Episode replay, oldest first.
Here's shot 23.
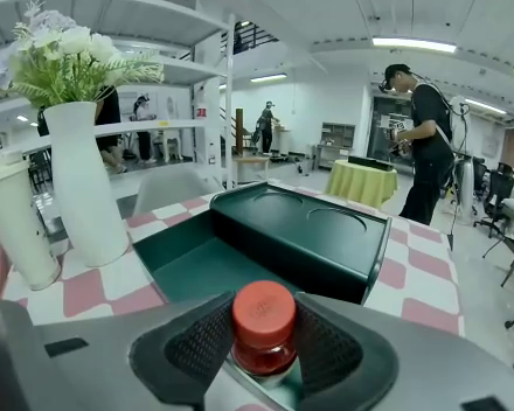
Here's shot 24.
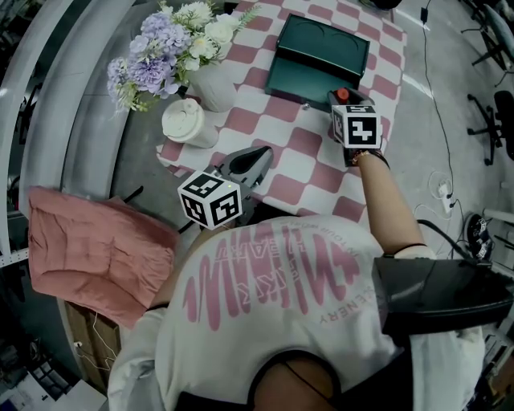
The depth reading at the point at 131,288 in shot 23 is 0.2 m.
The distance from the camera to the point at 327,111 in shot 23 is 4.1 m.
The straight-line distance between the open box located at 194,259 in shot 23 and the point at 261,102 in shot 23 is 5.7 m.
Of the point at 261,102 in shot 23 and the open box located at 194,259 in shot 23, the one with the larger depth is the point at 261,102 in shot 23.
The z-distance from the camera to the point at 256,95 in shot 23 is 5.0 m.
